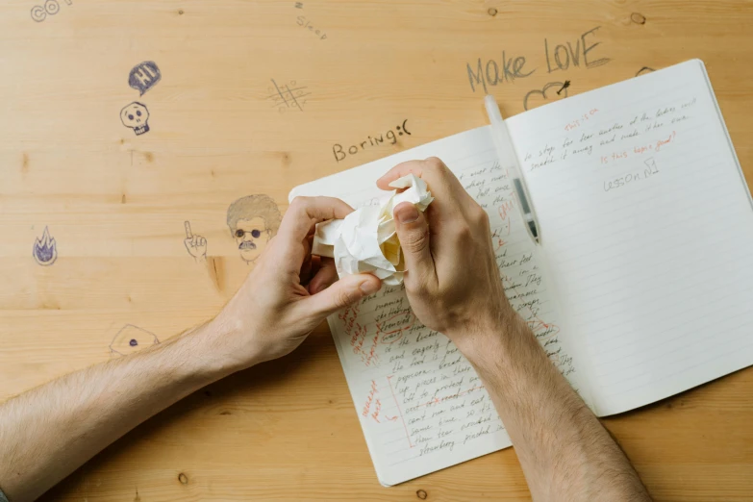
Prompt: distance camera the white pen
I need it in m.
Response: 0.670 m

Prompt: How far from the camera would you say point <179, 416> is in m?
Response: 0.654 m

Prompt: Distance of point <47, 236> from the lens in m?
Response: 0.665 m

